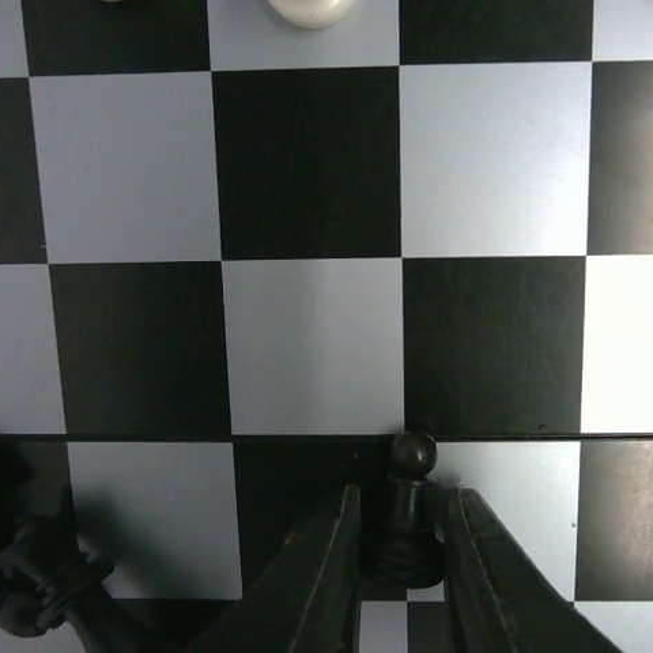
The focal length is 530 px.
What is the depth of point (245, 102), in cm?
8.9
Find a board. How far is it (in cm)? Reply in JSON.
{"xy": [524, 231], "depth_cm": 9.1}
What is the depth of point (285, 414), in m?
0.10
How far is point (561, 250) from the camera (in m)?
0.09
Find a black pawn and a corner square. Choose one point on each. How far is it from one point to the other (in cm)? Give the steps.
Black pawn: at (403, 554), depth ≈ 8.8 cm
Corner square: at (125, 142), depth ≈ 9.1 cm
Gap across the image ≈ 8.4 cm
Depth gap = 9.1 - 8.8 = 0.3 cm
Distance = √(gap across the image² + depth gap²) = √(8.4² + 0.3²) = 8.4 cm
